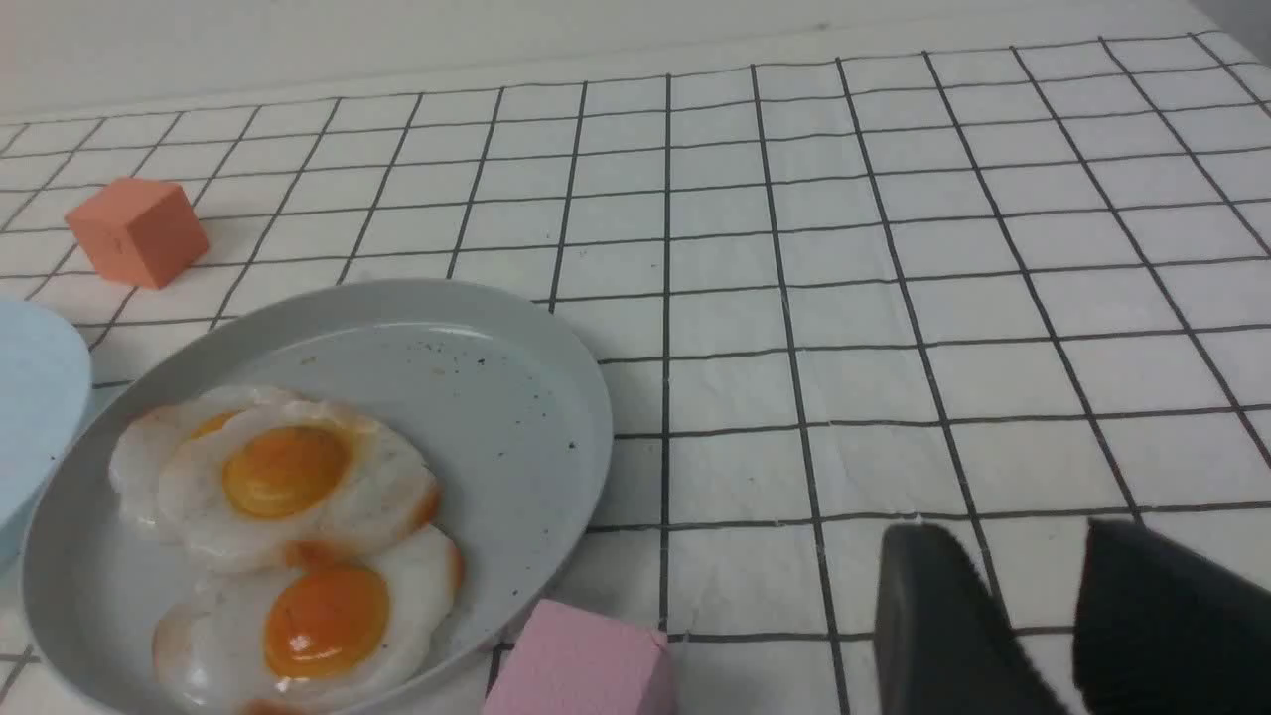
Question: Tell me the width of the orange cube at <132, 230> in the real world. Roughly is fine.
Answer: 5 centimetres

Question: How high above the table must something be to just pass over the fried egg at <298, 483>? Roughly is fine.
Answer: 2 centimetres

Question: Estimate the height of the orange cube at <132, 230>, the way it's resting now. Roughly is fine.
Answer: 3 centimetres

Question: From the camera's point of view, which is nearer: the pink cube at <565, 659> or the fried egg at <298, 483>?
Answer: the pink cube

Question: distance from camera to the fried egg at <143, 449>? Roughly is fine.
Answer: 32 centimetres

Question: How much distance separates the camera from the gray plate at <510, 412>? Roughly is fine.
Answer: 33 centimetres

